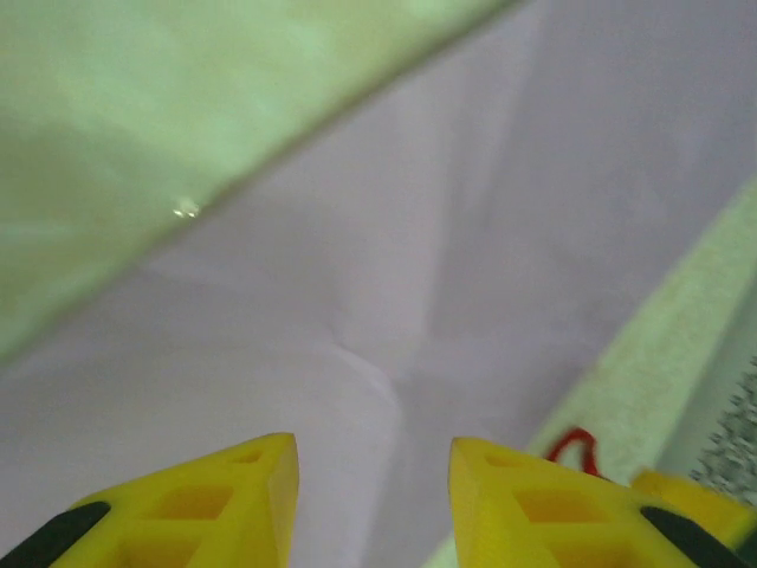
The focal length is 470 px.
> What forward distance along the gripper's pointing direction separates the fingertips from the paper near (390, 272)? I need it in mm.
99 millimeters
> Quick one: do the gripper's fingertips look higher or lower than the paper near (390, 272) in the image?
lower
